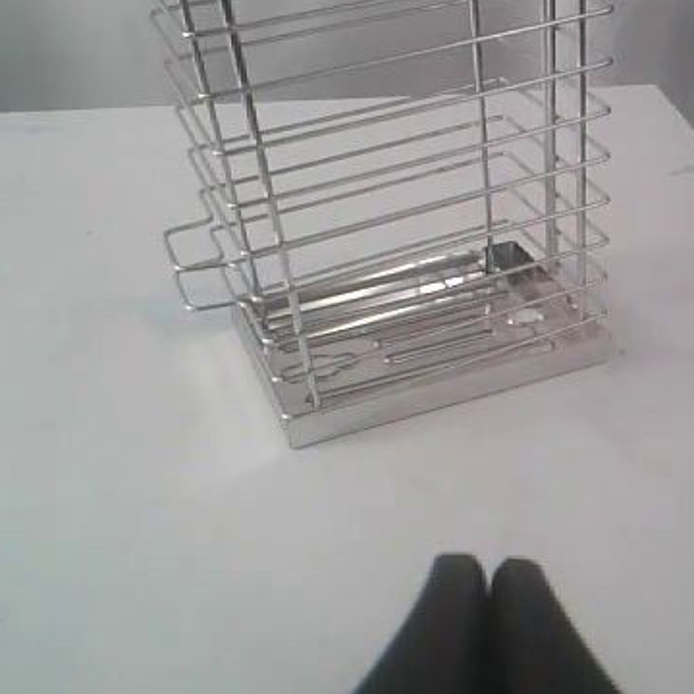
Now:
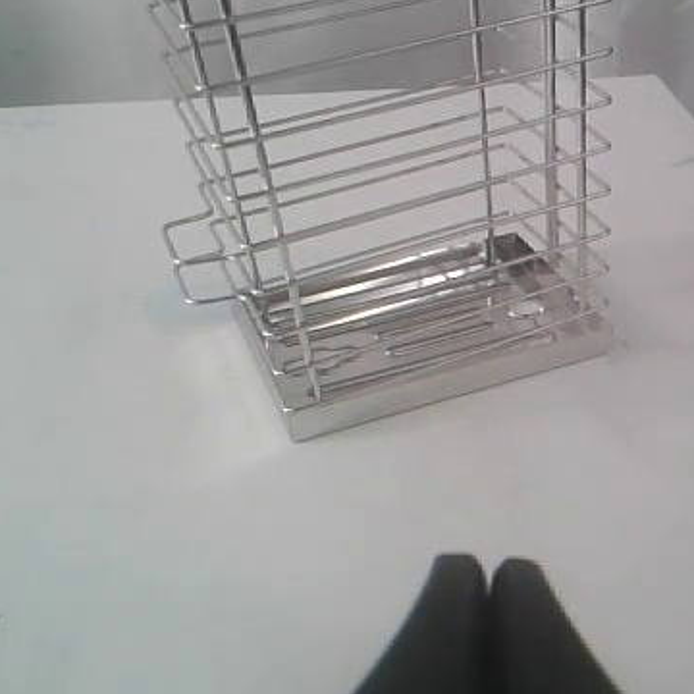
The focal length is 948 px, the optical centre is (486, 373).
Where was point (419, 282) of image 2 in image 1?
[417, 289]
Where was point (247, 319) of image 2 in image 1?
[246, 325]
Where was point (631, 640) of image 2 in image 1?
[628, 649]
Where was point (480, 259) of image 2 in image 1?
[480, 266]
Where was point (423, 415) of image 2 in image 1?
[421, 422]
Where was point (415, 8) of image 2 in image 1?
[416, 17]
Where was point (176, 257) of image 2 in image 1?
[176, 263]
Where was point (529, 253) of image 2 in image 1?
[528, 261]
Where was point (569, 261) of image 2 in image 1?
[568, 269]
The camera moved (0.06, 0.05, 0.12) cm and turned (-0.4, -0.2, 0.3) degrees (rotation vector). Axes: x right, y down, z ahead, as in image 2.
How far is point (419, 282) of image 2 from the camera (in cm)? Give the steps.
Same point in image 1: (417, 289)
Lens distortion: small
With the camera's turn undone = (417, 289) rotated by (0.4, 0.2, -0.3) degrees = (420, 283)
Shift in x = 420 - 419 = 1 px, too small to triangulate
Depth: about 48.3 cm
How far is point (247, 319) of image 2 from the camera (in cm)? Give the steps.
Same point in image 1: (246, 325)
Lens distortion: small
With the camera's turn undone = (246, 325) rotated by (0.4, 0.2, -0.3) degrees = (249, 320)
Shift in x = 249 - 247 = 2 px, too small to triangulate
Depth: about 45.9 cm
